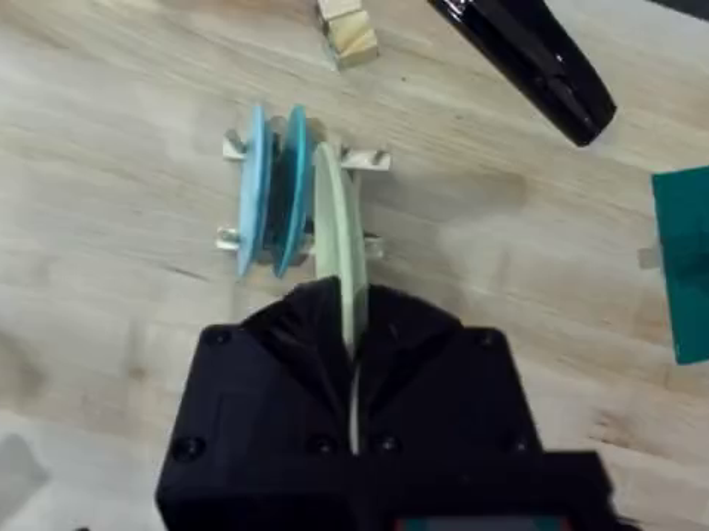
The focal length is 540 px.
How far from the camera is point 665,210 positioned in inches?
17.76

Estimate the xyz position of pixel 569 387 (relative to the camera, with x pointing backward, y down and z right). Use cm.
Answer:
(-45.0, 10.1, 17.7)

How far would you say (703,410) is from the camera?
46.2cm

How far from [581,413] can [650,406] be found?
0.200ft

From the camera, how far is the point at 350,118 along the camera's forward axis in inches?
16.71

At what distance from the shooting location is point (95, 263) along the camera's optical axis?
1.341 ft

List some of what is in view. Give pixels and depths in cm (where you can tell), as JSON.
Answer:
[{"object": "dish rack", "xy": [371, 160], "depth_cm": 41.5}, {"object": "pale yellow plate", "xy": [338, 238]}]

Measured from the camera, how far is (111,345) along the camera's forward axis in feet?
1.351

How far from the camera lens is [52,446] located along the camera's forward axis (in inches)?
16.15

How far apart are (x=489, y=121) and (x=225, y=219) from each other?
0.737 ft

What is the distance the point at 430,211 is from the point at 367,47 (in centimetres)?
13.4

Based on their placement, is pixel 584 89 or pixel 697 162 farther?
pixel 697 162

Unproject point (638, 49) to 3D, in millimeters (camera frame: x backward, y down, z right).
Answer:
(-445, -179, 234)

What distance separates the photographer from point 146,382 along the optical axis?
41.6cm

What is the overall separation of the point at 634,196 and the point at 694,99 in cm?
9.7

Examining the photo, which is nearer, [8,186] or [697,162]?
[8,186]

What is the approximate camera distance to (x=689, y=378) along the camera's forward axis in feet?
1.509
